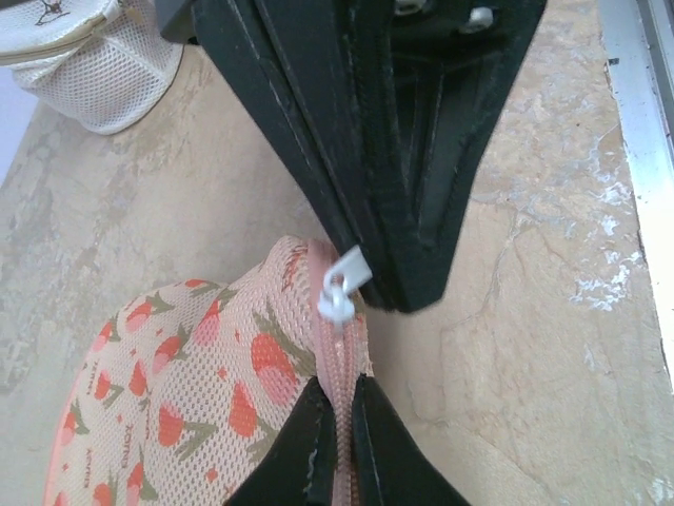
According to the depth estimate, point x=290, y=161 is 90 millimeters from the camera.
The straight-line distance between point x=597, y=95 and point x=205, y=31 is 227 millimeters.
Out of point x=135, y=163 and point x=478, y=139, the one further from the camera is point x=135, y=163.
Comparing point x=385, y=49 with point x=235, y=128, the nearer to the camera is point x=385, y=49.
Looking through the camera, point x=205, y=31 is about 86 millimeters away.
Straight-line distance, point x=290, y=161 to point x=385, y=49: 32 millimeters.
